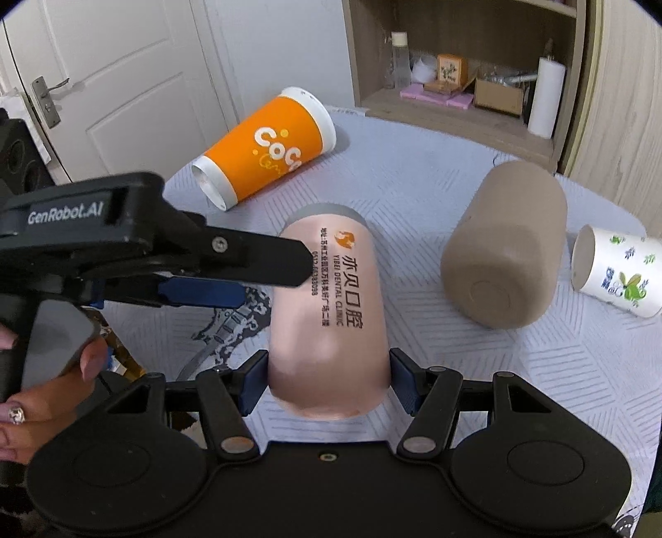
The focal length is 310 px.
> From this photo, how wide is the pink cup located at 329,306 (millimeters)? Format: JSON
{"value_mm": 51}
> Give me the range from the camera to the pink cup located at 329,306. In millimeters, please. Format: JSON
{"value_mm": 127}
> I'd like to know which is nearer the camera: the orange cup located at 264,146 or the tan cup located at 503,248. Format: JSON
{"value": "tan cup"}
> Next, the distance between the tan cup located at 503,248 and the orange cup located at 264,146. In millimeters, please. Format: JSON
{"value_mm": 224}
